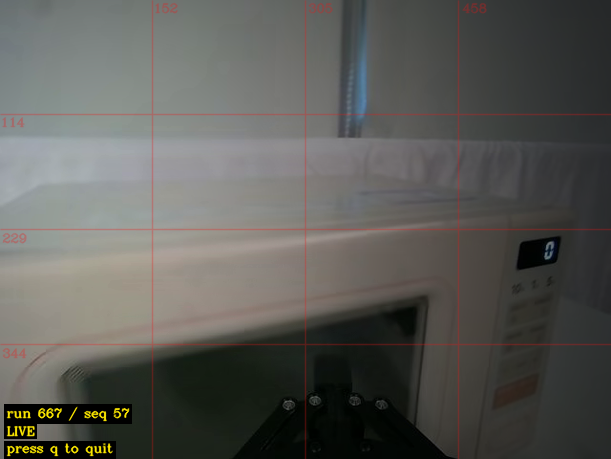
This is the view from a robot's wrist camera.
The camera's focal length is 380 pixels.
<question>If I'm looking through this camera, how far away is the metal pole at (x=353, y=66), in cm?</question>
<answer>Around 83.1 centimeters.</answer>
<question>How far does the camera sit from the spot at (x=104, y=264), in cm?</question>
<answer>17.2 centimeters or so.</answer>
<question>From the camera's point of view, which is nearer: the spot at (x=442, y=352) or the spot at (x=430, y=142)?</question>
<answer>That's the spot at (x=442, y=352).</answer>
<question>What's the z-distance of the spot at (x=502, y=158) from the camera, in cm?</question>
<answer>Approximately 73.3 centimeters.</answer>
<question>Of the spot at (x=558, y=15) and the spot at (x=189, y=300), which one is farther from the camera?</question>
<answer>Farther: the spot at (x=558, y=15)</answer>
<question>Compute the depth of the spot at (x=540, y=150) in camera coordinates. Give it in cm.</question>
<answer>Roughly 77.0 centimeters from the viewpoint.</answer>
